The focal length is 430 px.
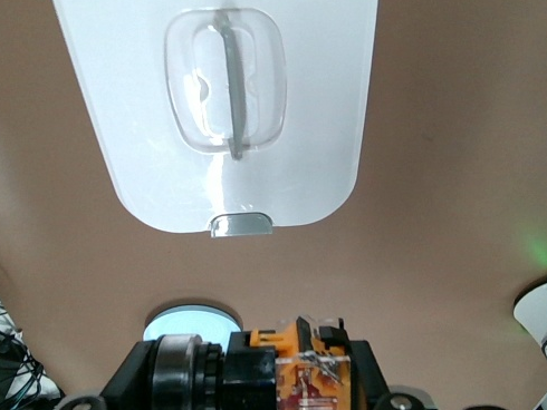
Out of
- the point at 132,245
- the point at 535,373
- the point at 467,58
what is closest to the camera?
the point at 467,58

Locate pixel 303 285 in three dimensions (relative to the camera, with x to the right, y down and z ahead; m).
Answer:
(0.052, 0.142, 0.759)

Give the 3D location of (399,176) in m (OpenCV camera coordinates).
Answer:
(0.180, -0.041, 0.617)

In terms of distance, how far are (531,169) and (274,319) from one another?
1.649 feet

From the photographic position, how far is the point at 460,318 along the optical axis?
0.856 meters

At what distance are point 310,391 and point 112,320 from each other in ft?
2.409

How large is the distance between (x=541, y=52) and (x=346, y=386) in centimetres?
54.2

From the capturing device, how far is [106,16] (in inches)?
12.35

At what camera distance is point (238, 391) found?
0.440ft

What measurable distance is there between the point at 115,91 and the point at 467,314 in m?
0.782

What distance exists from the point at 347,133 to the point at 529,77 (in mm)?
307

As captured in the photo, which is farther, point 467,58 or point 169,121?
point 467,58

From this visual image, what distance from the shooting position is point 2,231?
634 mm

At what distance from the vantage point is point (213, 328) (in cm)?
80.7

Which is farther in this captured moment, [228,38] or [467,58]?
[467,58]

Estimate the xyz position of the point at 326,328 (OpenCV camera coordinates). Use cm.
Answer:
(1.8, 4.3, 14.9)

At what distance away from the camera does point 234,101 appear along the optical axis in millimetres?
362

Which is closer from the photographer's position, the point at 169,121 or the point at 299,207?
the point at 169,121

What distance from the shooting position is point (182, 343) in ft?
0.482

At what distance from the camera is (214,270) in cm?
71.9

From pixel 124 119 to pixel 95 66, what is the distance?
49 mm

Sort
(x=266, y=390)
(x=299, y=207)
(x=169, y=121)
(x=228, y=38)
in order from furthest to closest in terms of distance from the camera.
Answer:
(x=299, y=207) → (x=169, y=121) → (x=228, y=38) → (x=266, y=390)

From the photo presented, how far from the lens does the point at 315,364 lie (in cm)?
13.5
